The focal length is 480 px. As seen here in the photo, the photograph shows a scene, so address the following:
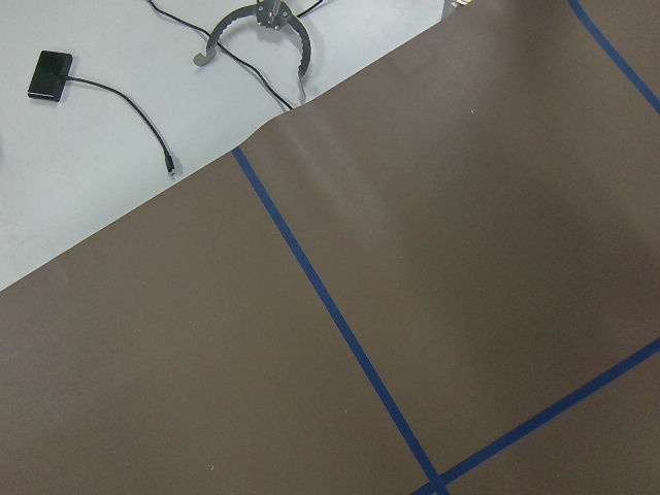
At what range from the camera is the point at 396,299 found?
485 millimetres

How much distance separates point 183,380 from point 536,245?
0.385m

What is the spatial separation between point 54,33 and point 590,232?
77.4 cm

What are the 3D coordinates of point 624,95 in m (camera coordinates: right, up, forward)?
(0.308, 0.161, 0.499)

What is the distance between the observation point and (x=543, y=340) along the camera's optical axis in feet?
1.521

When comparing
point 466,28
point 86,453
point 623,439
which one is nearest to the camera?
point 623,439

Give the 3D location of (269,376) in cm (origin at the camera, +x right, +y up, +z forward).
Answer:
(-6.1, -12.9, 48.5)

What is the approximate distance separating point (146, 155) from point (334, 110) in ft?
0.941

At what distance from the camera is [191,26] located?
2.264 feet

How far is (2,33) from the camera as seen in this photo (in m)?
0.720

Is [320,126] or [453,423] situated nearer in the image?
[453,423]

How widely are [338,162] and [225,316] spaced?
0.667 feet

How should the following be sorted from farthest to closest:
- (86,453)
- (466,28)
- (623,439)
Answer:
(466,28) > (86,453) > (623,439)

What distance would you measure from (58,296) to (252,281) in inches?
8.54

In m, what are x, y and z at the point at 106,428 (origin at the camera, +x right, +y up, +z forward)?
(-0.230, -0.185, 0.492)

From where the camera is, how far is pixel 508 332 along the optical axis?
1.537 feet

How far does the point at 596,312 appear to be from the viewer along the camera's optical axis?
0.463 m

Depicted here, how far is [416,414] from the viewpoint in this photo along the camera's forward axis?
1.522 feet

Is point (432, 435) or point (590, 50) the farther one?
point (590, 50)

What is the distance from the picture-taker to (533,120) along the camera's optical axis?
0.504 metres

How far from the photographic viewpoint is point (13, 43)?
71.5 cm

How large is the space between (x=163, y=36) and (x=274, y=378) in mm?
520
